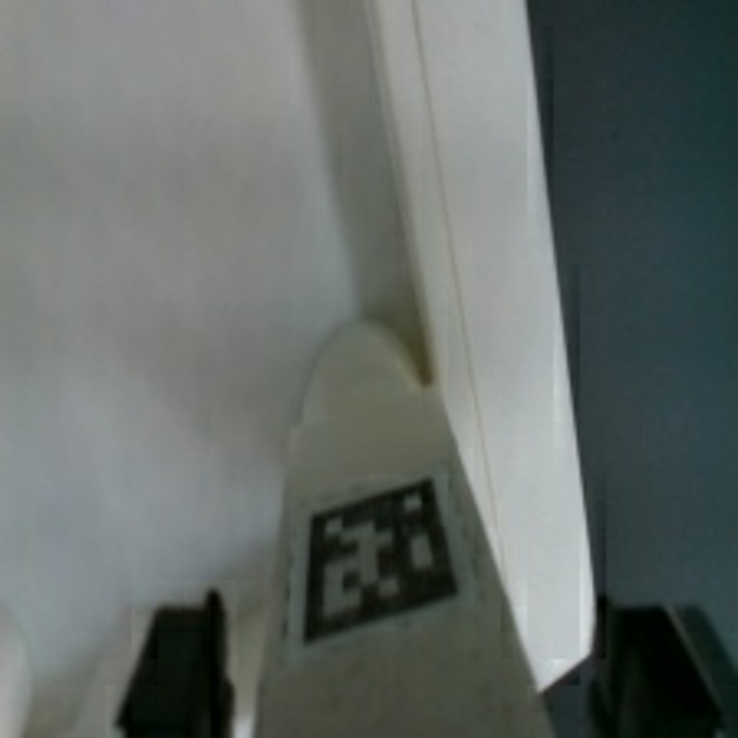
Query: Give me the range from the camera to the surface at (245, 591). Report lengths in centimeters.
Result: 14.2
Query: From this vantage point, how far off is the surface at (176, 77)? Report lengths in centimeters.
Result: 11.8
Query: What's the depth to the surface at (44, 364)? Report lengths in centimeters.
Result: 12.6
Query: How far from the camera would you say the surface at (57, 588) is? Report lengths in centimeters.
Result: 13.7
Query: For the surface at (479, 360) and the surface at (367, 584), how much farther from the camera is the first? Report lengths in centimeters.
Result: 4.7
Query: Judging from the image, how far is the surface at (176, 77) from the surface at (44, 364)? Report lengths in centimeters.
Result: 5.1
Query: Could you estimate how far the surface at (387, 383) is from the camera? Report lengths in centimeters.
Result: 11.5
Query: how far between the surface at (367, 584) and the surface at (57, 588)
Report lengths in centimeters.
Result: 11.1
